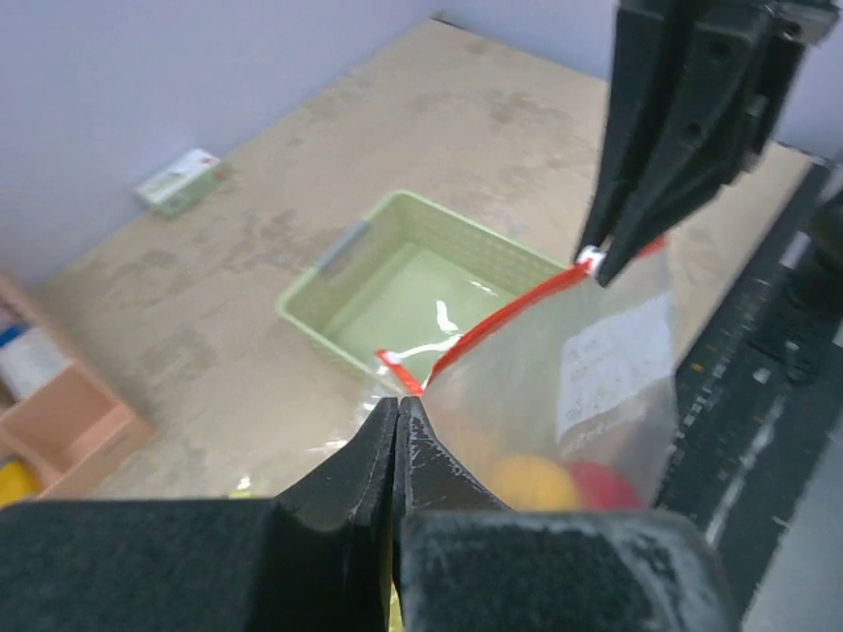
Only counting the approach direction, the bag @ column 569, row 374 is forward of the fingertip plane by 8 cm.
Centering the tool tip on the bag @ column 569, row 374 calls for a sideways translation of 8 cm to the right.
